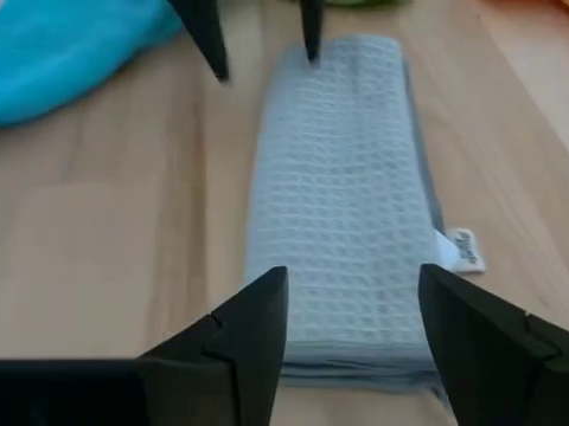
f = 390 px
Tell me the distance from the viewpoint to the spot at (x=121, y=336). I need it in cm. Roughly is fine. around 17 centimetres
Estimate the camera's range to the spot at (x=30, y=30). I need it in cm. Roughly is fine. around 25 centimetres
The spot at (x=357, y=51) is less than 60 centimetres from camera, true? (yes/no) yes
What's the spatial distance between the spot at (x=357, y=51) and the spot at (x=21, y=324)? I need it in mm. around 234 millimetres
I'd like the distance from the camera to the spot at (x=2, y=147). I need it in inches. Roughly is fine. around 9 inches
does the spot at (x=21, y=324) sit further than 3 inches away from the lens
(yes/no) yes
